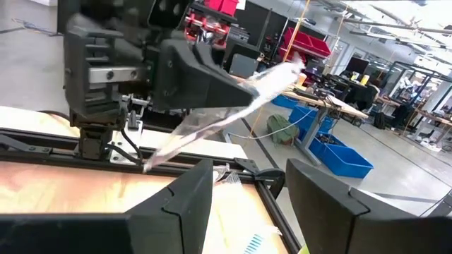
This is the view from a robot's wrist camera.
the handle at (x=185, y=134) from gripper fingertips ... 12 cm
